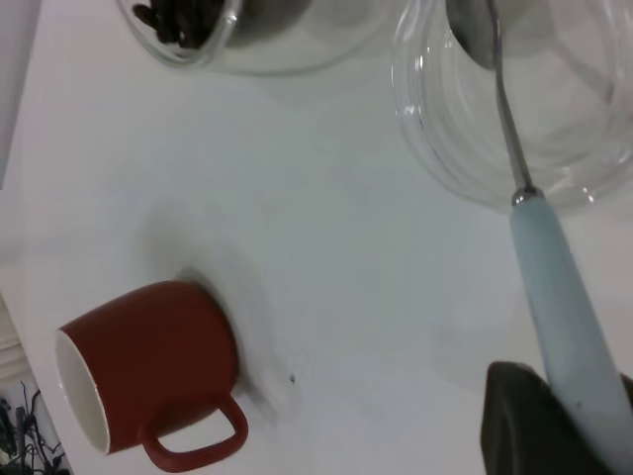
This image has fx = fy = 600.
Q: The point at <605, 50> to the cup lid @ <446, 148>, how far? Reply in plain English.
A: They're about 6.2 centimetres apart.
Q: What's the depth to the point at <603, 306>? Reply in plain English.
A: 19.1 centimetres.
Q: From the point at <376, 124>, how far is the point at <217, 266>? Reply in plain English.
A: 16.8 centimetres
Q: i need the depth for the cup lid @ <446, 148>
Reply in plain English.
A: It's 21.8 centimetres away.
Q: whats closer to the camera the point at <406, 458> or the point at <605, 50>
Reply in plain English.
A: It's the point at <605, 50>.
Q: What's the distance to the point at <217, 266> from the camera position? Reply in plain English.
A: Roughly 37.2 centimetres from the viewpoint.
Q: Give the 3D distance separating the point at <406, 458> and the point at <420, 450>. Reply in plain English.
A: They're about 1.3 centimetres apart.
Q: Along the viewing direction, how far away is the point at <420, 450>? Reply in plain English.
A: Roughly 27.6 centimetres from the viewpoint.
